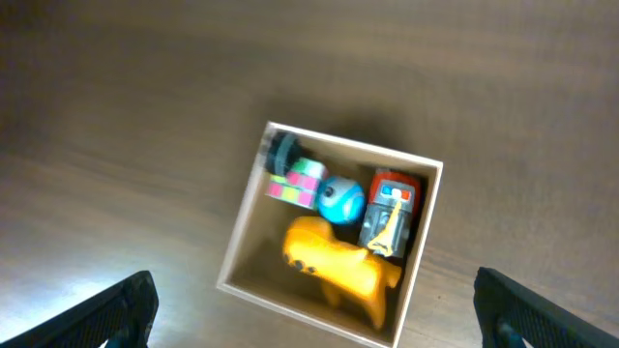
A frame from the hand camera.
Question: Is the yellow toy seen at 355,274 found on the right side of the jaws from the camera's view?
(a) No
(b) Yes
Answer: b

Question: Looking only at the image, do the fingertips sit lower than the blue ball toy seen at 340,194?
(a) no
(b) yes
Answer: b

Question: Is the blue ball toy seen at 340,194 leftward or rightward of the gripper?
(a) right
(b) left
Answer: a

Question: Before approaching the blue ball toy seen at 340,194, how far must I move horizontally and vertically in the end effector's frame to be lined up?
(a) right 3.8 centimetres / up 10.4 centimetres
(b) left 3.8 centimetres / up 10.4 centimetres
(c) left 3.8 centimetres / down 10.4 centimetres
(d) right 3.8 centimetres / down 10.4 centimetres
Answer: d

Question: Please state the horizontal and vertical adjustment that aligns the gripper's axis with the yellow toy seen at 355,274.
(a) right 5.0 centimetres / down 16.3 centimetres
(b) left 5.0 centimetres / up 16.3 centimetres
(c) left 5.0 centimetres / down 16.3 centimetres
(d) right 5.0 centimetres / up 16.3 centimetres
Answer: a

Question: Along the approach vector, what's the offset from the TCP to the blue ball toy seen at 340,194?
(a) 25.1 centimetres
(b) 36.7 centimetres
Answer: a

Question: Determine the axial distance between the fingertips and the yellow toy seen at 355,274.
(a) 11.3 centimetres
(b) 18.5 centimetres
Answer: b

